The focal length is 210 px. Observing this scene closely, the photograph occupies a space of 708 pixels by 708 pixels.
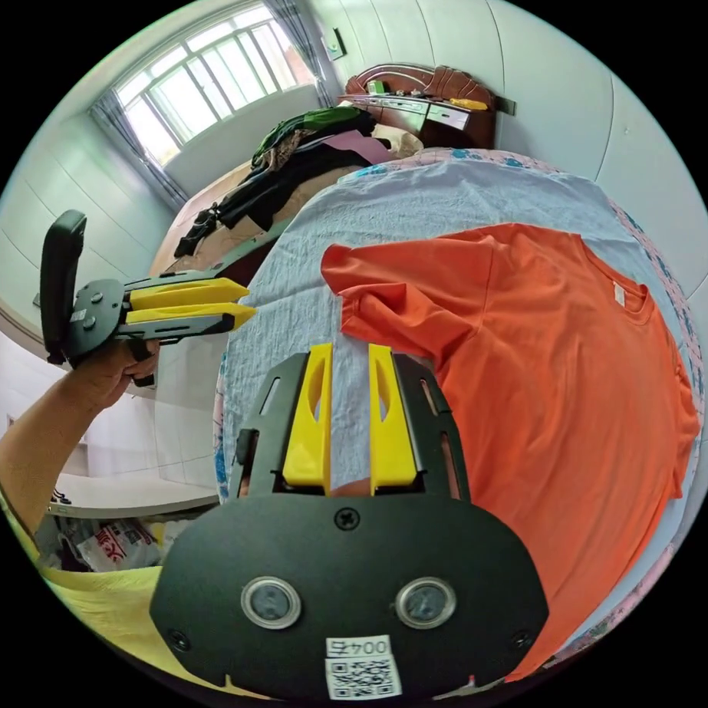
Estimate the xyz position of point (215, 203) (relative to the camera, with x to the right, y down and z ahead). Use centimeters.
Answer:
(-104.4, -113.3, 117.1)

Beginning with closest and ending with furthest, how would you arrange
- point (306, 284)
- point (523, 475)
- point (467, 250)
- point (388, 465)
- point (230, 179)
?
1. point (388, 465)
2. point (523, 475)
3. point (467, 250)
4. point (306, 284)
5. point (230, 179)

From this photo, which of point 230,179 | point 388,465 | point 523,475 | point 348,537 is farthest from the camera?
point 230,179

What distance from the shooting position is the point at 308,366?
0.10 m

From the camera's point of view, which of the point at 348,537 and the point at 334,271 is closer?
the point at 348,537

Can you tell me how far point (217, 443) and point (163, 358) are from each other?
2137 mm

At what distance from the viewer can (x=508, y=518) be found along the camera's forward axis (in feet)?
0.45

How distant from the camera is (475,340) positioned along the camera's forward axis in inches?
7.82

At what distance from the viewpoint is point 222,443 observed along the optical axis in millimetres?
242

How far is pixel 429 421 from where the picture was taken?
75 mm

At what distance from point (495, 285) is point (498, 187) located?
0.29m

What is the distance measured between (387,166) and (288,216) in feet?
2.71

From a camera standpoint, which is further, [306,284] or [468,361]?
[306,284]

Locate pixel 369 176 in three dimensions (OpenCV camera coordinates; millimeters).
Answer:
(33, -375, 362)

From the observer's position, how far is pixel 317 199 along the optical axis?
1.187 feet

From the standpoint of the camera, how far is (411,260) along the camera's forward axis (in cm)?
24.4

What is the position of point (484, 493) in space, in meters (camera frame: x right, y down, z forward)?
(0.123, 0.131, 0.153)

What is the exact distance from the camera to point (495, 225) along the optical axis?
0.803 ft

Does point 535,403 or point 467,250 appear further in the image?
point 467,250

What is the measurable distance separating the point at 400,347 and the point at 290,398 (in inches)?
6.46

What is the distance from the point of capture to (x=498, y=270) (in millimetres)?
227

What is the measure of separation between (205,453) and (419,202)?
168.0cm

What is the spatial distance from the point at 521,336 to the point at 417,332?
0.414 feet
